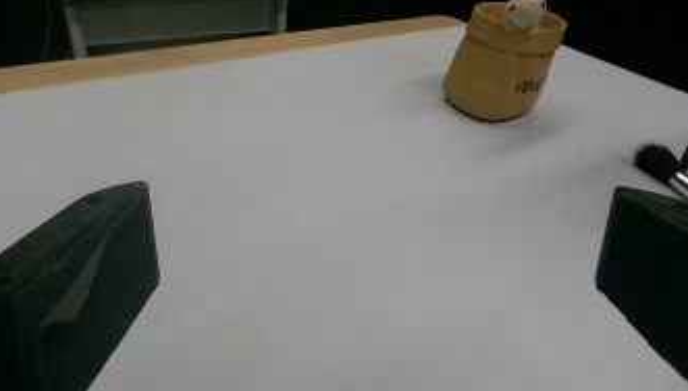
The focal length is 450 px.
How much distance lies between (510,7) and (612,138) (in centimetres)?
15.1

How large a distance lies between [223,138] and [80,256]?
0.255 metres

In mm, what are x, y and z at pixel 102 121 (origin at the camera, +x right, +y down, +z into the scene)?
(-167, -51, 305)

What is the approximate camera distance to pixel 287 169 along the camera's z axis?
0.289 meters

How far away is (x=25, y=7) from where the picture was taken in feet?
4.459

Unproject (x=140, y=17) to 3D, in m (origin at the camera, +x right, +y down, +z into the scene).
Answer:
(-0.716, -0.624, 1.534)

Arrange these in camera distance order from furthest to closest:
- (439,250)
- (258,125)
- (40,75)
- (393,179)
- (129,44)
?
(129,44) → (40,75) → (258,125) → (393,179) → (439,250)

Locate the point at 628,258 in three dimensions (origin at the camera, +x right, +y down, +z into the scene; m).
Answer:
(0.050, 0.011, 0.080)

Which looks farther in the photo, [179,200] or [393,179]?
[393,179]

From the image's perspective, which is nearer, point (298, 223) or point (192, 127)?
point (298, 223)

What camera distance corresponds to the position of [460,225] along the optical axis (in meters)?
0.266

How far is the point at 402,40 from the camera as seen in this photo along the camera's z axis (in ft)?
1.707

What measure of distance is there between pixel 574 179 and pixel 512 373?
17.8 cm

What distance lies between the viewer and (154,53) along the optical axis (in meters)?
0.458

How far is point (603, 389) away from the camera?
19.3 cm

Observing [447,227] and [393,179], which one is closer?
[447,227]

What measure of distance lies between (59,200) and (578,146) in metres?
0.363

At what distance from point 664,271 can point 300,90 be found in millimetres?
337

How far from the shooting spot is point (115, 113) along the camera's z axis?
0.315 m

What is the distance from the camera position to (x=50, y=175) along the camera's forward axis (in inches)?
10.00

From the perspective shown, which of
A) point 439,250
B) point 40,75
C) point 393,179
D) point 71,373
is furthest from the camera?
point 40,75

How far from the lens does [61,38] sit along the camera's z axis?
1.447m

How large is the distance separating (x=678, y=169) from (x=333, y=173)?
0.245 m
